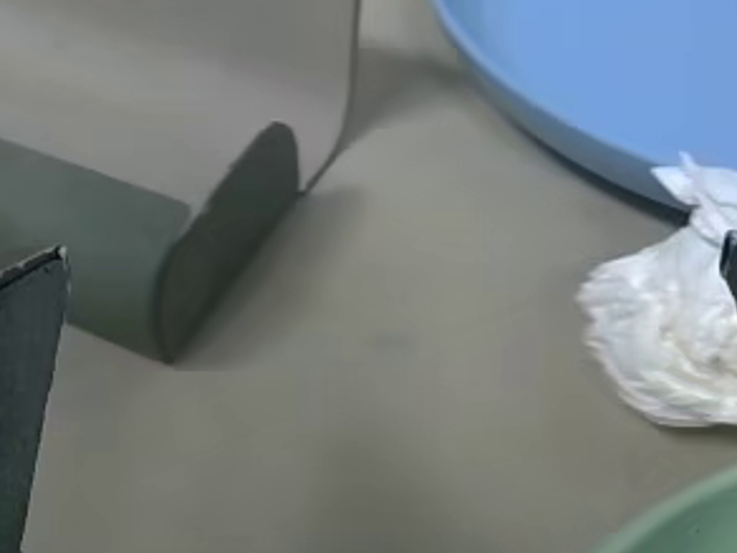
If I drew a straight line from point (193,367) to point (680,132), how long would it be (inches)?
My estimate is 4.9 inches.

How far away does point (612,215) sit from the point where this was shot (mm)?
Roughly 221 millimetres.

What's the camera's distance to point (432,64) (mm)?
261 millimetres.

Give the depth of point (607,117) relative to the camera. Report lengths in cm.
About 23.5 centimetres from the camera.

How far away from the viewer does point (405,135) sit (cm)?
Depth: 24.0 centimetres.

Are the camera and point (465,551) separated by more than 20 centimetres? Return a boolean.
false

